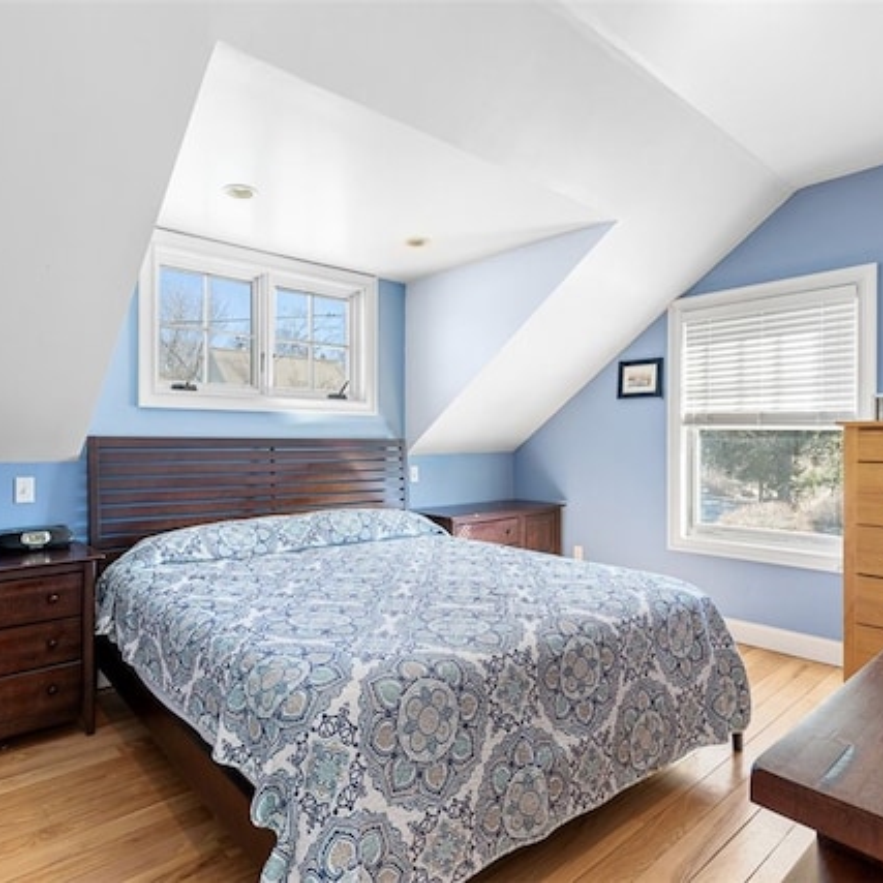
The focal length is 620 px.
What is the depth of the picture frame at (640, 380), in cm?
398.4
